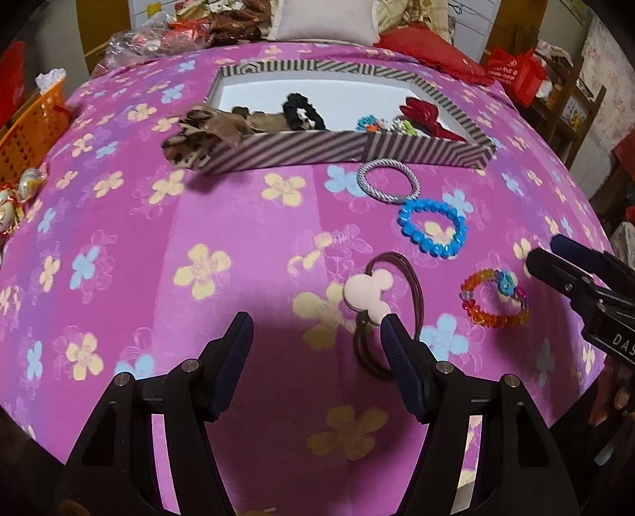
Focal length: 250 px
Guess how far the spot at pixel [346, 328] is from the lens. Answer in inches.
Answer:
roughly 5.7 in
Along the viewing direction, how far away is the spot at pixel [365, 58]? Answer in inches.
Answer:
roughly 17.3 in
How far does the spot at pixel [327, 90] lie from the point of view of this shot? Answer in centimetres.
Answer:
roughly 30.4 cm
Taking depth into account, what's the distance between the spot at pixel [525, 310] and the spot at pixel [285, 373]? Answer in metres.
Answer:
roughly 0.208 m
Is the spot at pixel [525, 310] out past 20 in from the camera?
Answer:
nope
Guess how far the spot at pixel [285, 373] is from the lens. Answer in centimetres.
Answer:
roughly 12.9 cm
